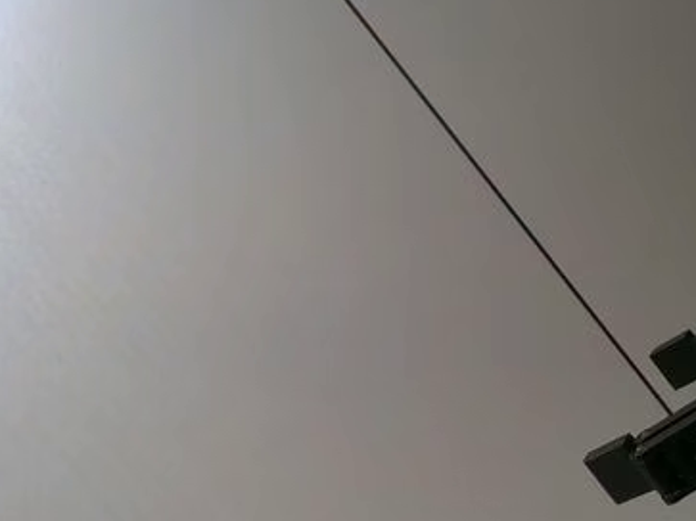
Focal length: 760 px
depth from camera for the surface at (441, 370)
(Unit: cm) 55.2
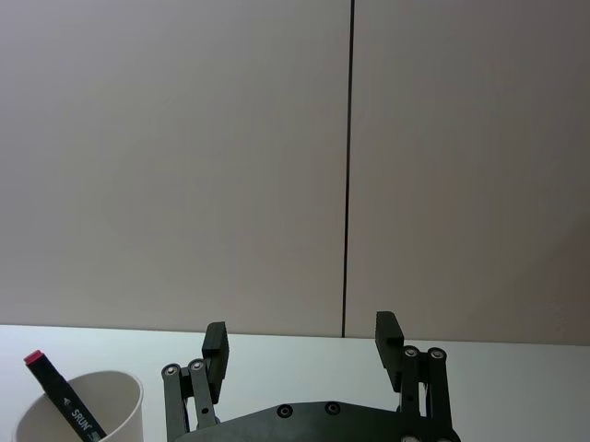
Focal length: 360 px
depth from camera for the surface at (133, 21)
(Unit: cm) 44.3
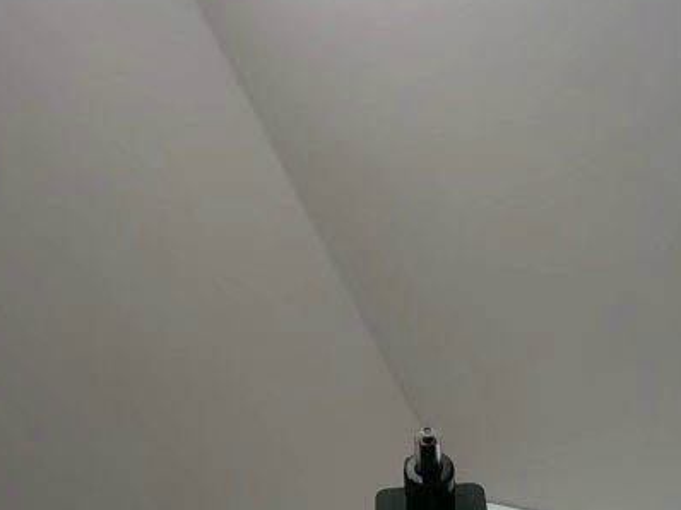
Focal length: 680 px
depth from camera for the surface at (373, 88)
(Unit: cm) 70.5
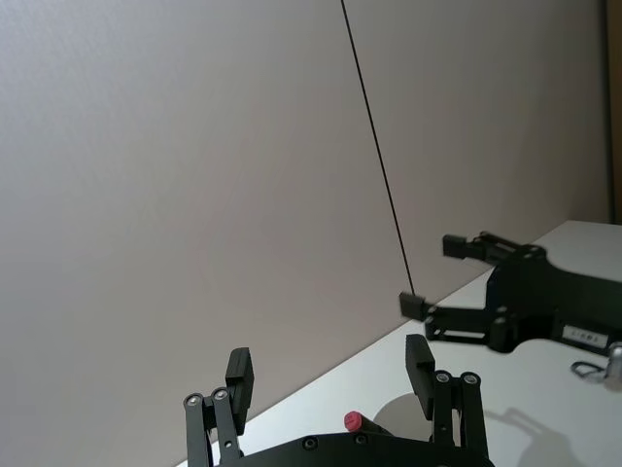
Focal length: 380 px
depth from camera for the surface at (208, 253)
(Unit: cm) 46.7
